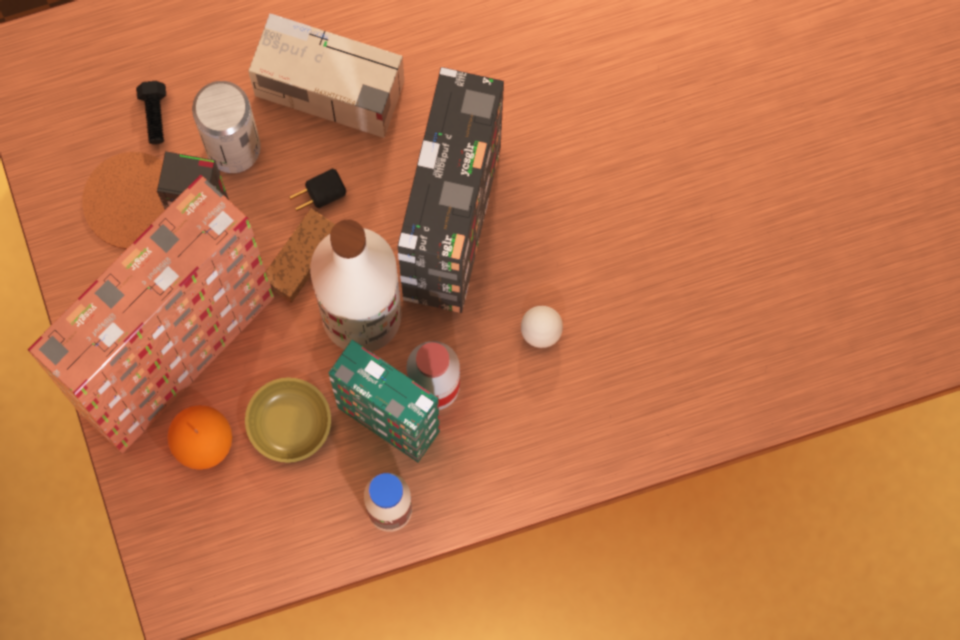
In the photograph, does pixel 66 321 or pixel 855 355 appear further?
pixel 855 355

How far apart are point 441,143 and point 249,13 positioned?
34.5cm

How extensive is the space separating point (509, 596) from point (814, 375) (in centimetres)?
91.1

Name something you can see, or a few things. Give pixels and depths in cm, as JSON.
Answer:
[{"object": "bottle", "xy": [388, 502], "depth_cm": 227.5}, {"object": "bowl", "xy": [288, 420], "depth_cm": 240.8}]

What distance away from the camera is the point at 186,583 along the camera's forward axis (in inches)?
93.66

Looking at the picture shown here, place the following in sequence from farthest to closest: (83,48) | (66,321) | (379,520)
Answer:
(83,48) > (379,520) > (66,321)

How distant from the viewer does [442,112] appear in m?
2.257

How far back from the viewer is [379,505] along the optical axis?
2.274 m

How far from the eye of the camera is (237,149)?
7.835 ft

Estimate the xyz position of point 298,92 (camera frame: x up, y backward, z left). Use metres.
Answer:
(0.215, -2.417, 0.172)

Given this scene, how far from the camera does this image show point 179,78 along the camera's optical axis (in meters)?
2.484

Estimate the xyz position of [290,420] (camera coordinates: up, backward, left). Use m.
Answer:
(-0.095, -2.408, 0.179)

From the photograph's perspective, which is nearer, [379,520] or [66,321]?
[66,321]

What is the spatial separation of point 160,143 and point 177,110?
0.127 ft

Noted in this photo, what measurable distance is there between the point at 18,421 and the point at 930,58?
1.357m

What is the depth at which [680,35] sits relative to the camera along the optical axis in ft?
8.192

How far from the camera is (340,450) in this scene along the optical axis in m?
2.407

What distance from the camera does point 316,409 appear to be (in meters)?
2.408
